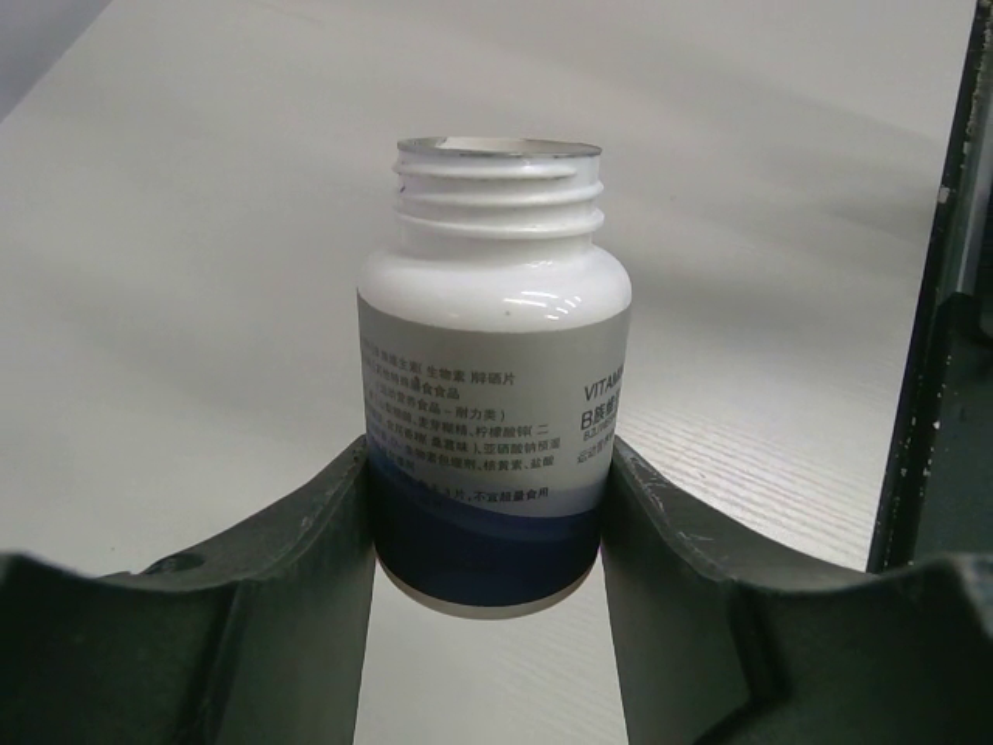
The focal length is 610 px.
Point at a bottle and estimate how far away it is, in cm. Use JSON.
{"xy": [494, 311], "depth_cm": 9.0}
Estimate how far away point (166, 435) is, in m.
0.381
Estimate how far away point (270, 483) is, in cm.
36.7
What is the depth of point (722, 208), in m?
0.430
